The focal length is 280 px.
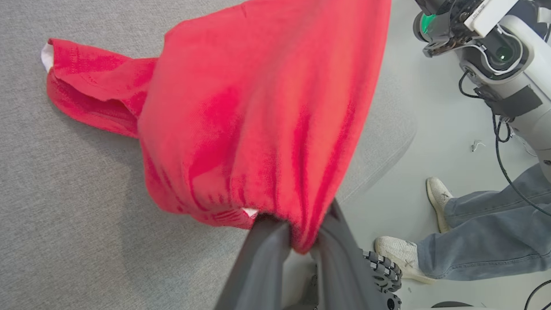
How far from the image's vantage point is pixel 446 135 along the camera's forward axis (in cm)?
129.4

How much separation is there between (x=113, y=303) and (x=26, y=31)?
232mm

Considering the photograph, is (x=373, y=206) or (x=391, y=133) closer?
(x=391, y=133)

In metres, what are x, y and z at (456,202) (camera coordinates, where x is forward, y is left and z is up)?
(0.923, -0.625, -0.164)

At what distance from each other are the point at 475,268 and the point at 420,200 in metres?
0.336

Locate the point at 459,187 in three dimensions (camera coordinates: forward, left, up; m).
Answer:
(1.159, -0.799, -0.141)

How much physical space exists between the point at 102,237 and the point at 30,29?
0.185 m

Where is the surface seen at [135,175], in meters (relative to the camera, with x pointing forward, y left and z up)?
(0.244, 0.120, -0.018)

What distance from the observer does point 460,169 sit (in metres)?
1.225

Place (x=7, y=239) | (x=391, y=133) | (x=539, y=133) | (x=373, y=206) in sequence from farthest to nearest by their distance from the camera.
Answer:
(x=373, y=206)
(x=391, y=133)
(x=539, y=133)
(x=7, y=239)

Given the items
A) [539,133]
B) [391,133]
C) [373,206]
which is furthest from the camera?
[373,206]

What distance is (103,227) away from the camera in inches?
8.62

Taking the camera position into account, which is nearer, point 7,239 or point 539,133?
point 7,239

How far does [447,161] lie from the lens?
1.195 meters

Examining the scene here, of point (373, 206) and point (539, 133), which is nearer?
point (539, 133)

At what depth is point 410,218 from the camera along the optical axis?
90.9 centimetres

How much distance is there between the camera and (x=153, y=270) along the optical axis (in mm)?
229

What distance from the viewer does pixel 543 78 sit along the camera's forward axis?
8.92 inches

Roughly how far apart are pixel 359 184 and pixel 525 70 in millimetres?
246

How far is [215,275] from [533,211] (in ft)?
2.307

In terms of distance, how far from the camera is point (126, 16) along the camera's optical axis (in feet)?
0.955

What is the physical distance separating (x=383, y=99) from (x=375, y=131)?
84 millimetres

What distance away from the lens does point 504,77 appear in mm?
238
